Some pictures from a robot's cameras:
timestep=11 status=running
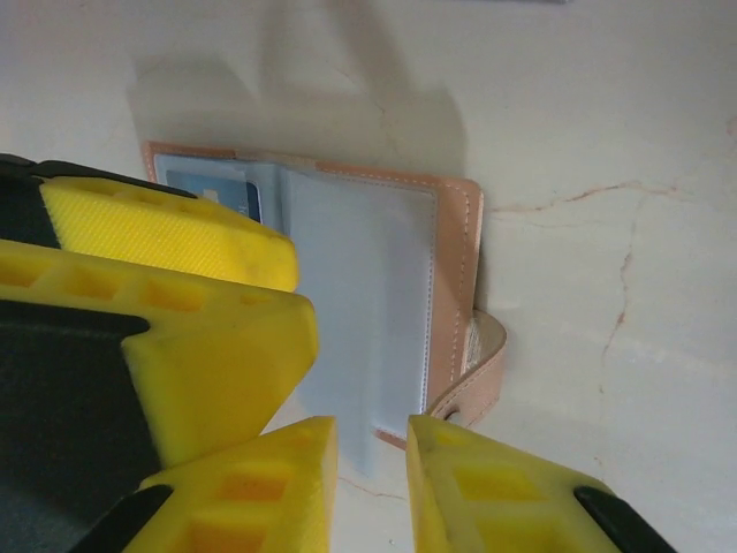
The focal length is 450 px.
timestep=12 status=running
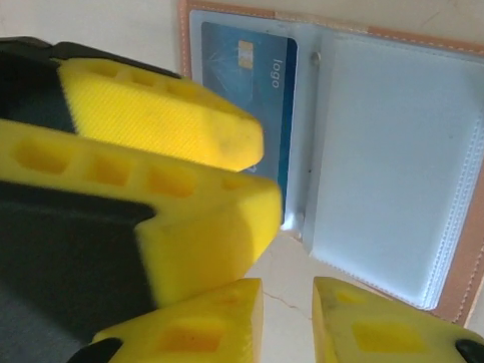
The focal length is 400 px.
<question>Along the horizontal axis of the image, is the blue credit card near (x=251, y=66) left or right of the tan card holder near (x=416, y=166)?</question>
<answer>left</answer>
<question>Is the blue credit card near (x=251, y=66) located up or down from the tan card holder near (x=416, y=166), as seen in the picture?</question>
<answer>up</answer>
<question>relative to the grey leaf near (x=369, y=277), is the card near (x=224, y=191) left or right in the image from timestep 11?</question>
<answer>left</answer>
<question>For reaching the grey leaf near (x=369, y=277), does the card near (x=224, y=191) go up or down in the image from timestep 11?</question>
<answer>down</answer>
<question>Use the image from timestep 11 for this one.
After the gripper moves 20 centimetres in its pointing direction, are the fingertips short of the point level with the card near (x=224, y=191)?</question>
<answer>nope</answer>
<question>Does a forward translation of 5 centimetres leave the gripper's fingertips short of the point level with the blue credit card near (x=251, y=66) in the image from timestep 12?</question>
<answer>yep</answer>
